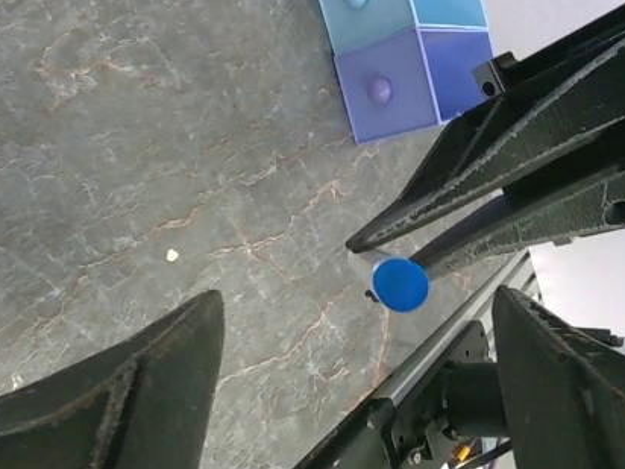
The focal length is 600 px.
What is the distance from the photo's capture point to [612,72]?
0.530 feet

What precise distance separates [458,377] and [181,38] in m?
0.341

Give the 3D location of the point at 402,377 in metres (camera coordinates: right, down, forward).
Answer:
(0.074, 0.116, 0.481)

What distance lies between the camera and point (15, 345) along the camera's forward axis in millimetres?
258

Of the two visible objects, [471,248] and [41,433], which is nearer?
[41,433]

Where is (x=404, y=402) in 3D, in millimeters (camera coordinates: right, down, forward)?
(73, 132, 464)

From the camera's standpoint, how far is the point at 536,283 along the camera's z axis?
758 mm

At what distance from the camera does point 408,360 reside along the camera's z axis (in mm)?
498

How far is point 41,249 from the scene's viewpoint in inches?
10.74

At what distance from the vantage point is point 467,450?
0.525m

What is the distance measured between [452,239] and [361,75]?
0.980ft

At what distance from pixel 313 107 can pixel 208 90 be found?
10.2cm

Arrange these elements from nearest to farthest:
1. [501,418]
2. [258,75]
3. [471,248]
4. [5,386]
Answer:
[471,248]
[5,386]
[258,75]
[501,418]

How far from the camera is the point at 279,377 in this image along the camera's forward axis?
0.375m

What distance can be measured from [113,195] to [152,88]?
68 mm

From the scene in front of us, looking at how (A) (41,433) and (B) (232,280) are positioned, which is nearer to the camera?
(A) (41,433)

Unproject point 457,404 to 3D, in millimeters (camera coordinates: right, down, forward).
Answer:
(121, 142, 487)

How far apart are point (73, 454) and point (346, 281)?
1.217 feet

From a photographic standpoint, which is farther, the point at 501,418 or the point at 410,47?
the point at 501,418

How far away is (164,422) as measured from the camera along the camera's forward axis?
109mm

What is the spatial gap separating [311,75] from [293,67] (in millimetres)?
20

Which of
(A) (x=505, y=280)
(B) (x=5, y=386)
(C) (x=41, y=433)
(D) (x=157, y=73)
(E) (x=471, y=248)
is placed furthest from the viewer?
(A) (x=505, y=280)

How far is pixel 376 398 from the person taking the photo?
456 millimetres
